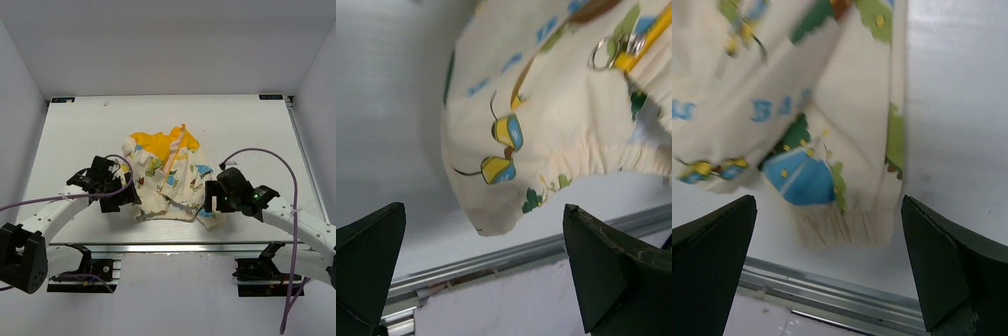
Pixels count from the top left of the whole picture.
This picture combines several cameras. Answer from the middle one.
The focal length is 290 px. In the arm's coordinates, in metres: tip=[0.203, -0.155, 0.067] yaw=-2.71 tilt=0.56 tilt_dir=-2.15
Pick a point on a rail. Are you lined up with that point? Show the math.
Rail: at (520, 251)
Where the gripper would land: (467, 189)
Gap right in the picture ≈ 0.066 m
Gap up in the picture ≈ -0.126 m
Picture right, in the arm's axes = (cos(yaw), sin(yaw)) = (cos(-2.71), sin(-2.71)) = (-0.908, -0.418)
Picture up, in the arm's axes = (-sin(yaw), cos(yaw)) = (0.418, -0.908)
Move = gap right × picture right + gap up × picture up = 0.066 × (-0.908, -0.418) + (-0.126) × (0.418, -0.908) = (-0.113, 0.087) m
New position = tip + move = (0.203, -0.155) + (-0.113, 0.087) = (0.090, -0.068) m
Distance to move = √((-0.113)² + 0.087²) = 0.143 m
Lined up (within 0.02 m)? 0.143 ≥ 0.02, so no
